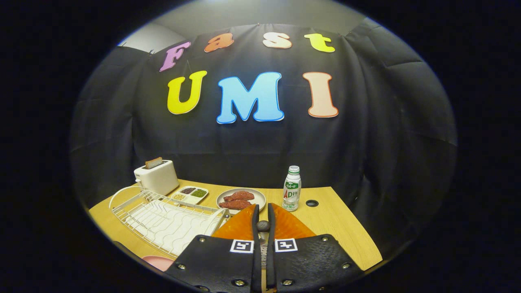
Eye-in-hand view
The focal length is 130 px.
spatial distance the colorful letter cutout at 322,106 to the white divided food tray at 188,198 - 774 millimeters
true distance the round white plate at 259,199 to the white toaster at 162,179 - 452 millimeters
